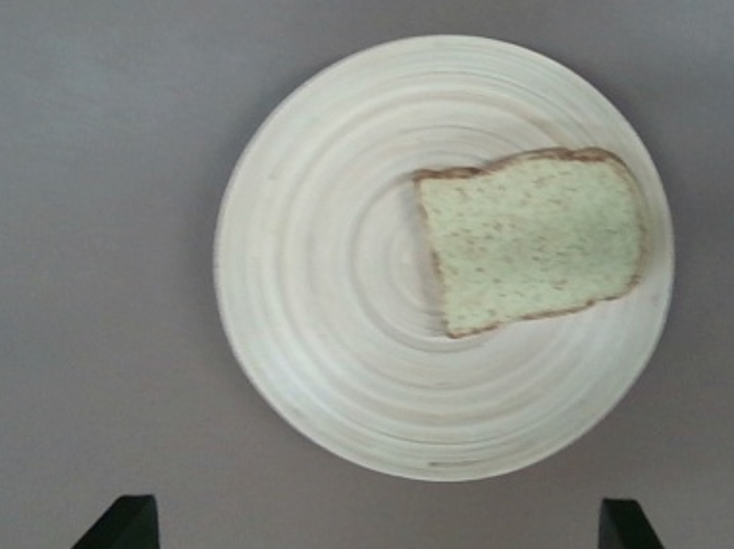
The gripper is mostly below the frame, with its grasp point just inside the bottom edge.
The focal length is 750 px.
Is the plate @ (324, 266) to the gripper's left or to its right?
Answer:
left
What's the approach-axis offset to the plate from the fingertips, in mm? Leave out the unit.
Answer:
355
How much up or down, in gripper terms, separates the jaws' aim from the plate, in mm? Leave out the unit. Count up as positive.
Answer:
+27
